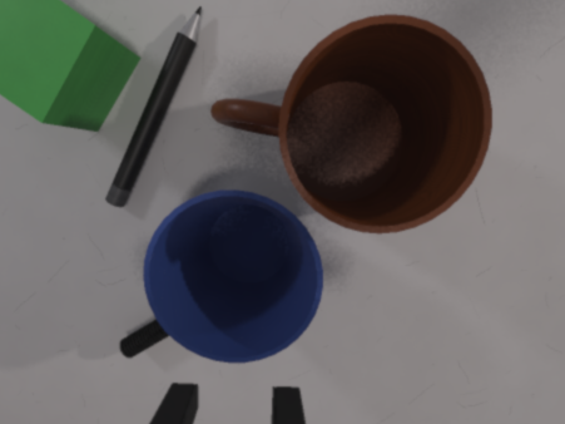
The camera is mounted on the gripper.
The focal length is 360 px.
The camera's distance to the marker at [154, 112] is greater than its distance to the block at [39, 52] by 0.048 m.
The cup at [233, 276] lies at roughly 0.256 m from the camera.
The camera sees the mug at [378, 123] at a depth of 0.240 m.
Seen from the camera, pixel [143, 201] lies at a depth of 0.253 m.
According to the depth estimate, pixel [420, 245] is 0.255 m from the camera.
